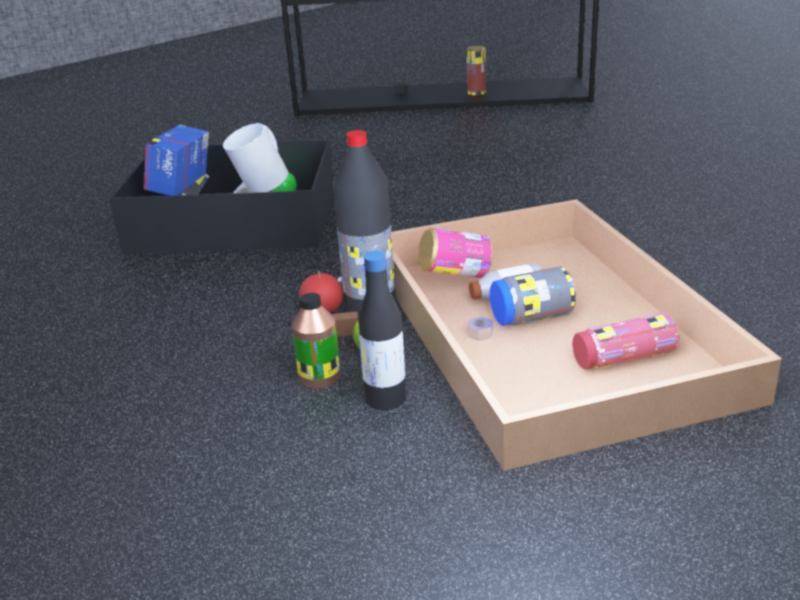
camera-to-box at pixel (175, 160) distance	5.6 ft
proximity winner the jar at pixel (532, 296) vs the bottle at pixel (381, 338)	the bottle
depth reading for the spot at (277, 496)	3.6 ft
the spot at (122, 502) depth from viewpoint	3.6 ft
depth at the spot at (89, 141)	7.9 ft
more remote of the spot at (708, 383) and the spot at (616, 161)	the spot at (616, 161)
